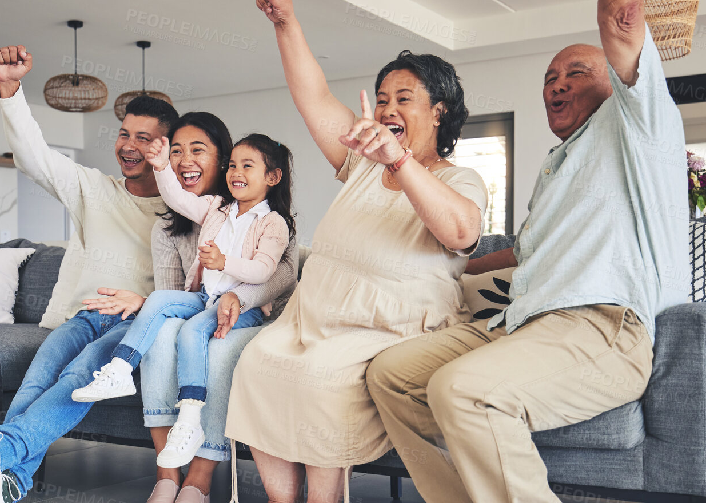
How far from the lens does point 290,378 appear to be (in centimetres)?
189

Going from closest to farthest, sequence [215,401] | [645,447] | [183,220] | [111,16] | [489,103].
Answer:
[645,447] → [215,401] → [183,220] → [111,16] → [489,103]

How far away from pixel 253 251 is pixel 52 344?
0.60 m

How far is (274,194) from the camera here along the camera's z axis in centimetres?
246

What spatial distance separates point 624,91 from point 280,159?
1.08 metres

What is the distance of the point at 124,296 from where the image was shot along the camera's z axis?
2340mm

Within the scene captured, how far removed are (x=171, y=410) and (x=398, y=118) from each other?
96cm

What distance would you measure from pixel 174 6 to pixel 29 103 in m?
4.06

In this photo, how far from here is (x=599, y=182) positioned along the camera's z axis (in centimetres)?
180

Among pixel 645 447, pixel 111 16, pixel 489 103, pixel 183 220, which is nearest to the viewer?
pixel 645 447

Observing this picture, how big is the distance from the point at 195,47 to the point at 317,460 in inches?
218

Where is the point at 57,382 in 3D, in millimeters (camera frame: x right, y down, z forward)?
(-757, 335, 2070)

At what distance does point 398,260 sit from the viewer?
1948 mm

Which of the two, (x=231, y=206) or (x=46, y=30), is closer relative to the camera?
(x=231, y=206)

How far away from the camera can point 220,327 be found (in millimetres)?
2110

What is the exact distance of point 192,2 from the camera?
5765 mm

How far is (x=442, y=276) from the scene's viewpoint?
198 centimetres

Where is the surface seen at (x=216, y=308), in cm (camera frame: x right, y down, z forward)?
(-37, 15, 220)

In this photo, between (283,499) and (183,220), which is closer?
(283,499)

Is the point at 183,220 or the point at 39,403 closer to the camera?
the point at 39,403

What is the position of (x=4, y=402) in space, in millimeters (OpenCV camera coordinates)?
(-1059, 458, 2450)

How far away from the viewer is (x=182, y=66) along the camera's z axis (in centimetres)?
747

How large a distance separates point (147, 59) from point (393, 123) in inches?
223
